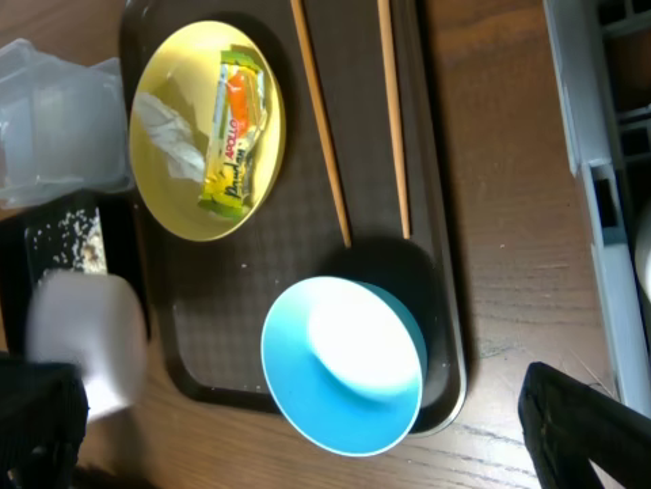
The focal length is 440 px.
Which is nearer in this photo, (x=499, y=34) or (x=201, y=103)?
(x=499, y=34)

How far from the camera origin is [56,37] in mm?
507

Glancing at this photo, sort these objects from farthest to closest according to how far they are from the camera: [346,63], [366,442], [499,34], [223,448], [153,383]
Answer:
[153,383], [223,448], [346,63], [366,442], [499,34]

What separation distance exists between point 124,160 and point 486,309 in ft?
1.230

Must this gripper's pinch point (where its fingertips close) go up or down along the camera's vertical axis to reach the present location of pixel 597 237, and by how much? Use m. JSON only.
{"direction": "up", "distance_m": 0.037}

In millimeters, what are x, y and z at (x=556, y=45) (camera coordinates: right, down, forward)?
(87, -75, 171)

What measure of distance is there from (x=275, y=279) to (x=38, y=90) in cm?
26.6

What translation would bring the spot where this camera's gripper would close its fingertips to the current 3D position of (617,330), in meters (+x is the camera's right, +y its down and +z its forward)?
(0.111, -0.004, 0.069)

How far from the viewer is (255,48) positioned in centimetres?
33.0

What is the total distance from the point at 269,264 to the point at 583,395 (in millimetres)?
301

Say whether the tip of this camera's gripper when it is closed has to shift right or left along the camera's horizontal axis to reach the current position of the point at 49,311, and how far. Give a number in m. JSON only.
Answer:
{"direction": "left", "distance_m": 0.180}

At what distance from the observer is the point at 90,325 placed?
28.8 centimetres

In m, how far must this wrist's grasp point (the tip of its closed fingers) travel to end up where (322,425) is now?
0.239

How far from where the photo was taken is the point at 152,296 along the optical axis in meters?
0.452

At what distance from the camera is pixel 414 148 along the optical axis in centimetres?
29.4

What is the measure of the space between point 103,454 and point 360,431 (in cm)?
40.3

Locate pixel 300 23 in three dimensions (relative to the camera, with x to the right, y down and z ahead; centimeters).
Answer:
(-1.9, -16.5, 32.7)

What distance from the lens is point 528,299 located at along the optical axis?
0.271 meters

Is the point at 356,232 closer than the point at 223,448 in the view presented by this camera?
Yes

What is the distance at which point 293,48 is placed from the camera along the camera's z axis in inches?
13.19

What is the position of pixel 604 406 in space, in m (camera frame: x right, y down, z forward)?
(0.046, 0.027, 0.076)

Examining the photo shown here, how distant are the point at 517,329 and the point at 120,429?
464mm

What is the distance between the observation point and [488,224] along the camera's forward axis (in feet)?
0.914

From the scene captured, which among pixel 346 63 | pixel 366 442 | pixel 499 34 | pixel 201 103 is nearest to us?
pixel 499 34

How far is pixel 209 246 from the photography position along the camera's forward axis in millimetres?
401

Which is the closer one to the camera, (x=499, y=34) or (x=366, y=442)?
(x=499, y=34)

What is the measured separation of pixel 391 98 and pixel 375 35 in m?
0.046
